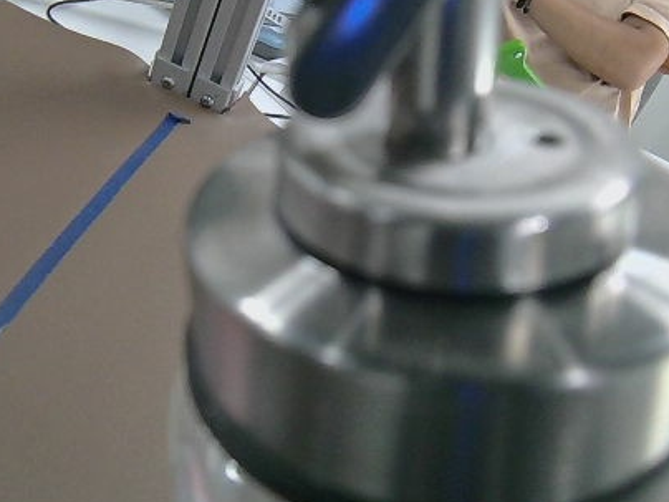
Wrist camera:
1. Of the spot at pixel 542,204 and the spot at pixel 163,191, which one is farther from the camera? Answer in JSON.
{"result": "spot at pixel 163,191"}
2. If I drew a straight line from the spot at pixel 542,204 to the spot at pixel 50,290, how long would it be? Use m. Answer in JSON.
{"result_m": 0.265}
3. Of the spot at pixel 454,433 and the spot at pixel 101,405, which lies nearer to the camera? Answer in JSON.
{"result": "spot at pixel 454,433"}
